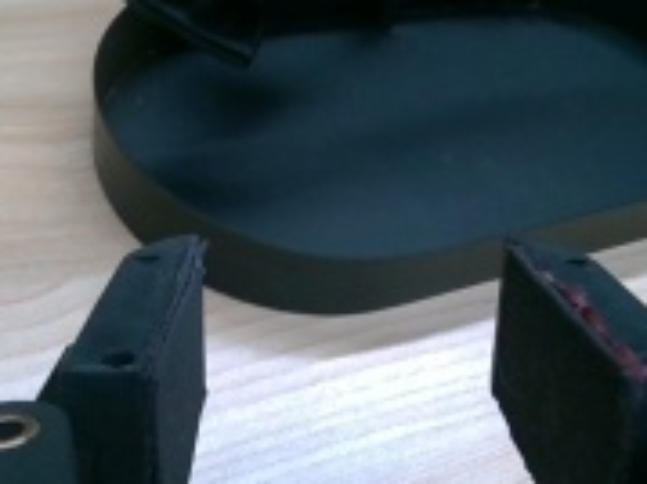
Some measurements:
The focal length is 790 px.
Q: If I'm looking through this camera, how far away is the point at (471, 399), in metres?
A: 0.246
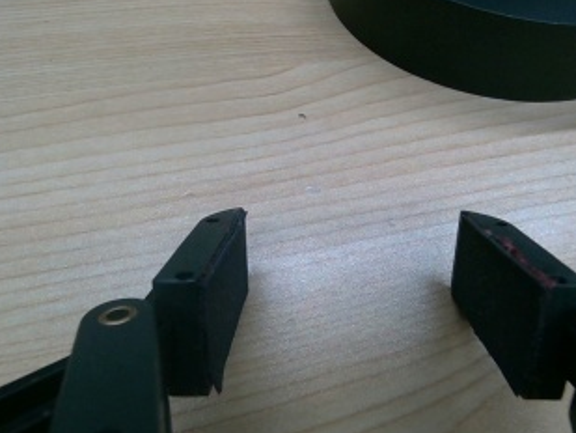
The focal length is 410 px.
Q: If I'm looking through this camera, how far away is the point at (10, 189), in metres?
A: 0.128
